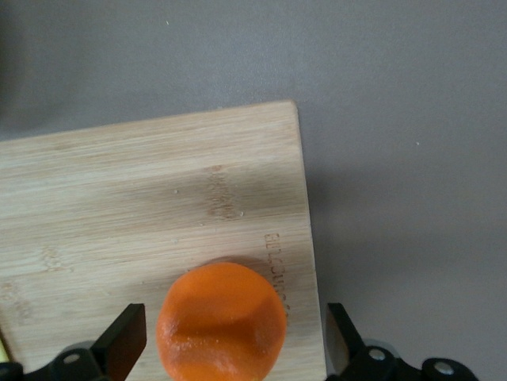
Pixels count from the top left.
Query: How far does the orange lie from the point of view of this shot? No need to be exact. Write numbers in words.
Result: six inches
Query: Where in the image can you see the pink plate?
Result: not found
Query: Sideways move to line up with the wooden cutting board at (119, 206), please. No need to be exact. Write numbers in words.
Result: left three inches
